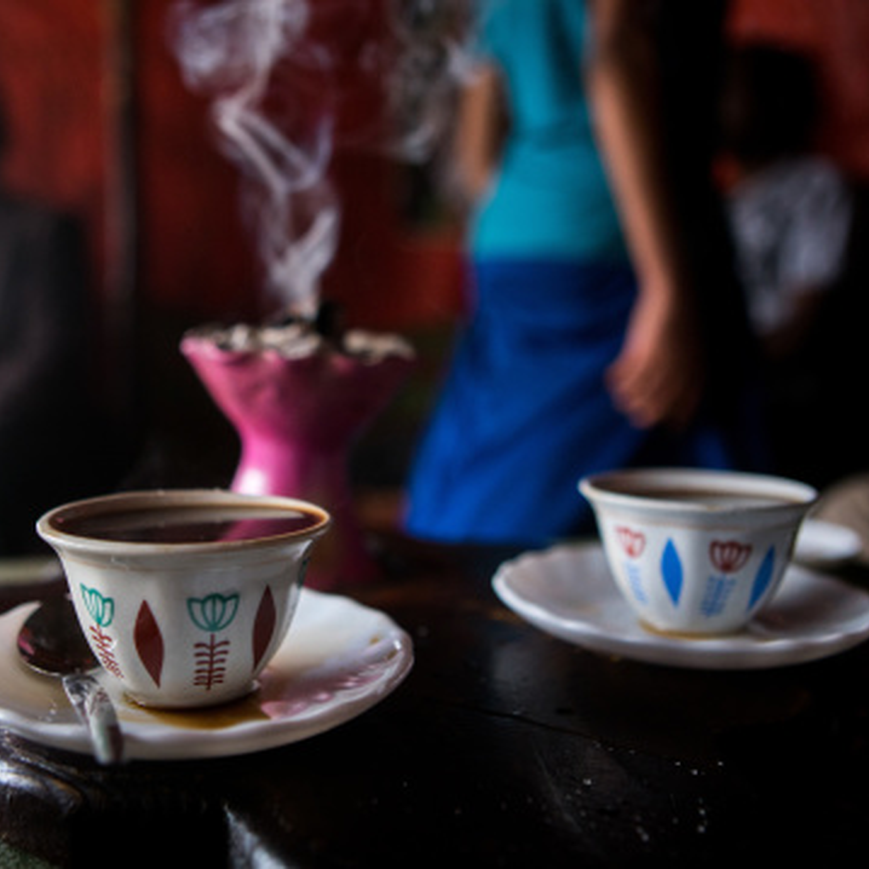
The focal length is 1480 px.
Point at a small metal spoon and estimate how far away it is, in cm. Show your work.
Pixel: (73, 669)
Edge pixels: (37, 608), (119, 761)
Apparent span = √((119 - 37)² + (761 - 608)²) = 174 px
Actual span ≈ 4.5 cm
Distance = focal length × actual span / apparent span = 1480 × 4.5 / 174 = 38.3 cm
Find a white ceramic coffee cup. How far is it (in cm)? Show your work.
Pixel: (182, 591)
Edge pixels: (68, 584), (296, 599)
Apparent span = √((296 - 68)² + (599 - 584)²) = 228 px
Actual span ≈ 5.5 cm
Distance = focal length × actual span / apparent span = 1480 × 5.5 / 228 = 35.7 cm
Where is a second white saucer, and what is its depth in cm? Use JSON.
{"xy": [616, 628], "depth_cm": 44.2}
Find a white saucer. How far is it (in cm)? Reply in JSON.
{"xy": [267, 717], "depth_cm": 35.9}
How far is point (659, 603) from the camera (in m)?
0.430
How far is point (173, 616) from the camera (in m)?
0.353
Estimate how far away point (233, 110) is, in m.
0.660
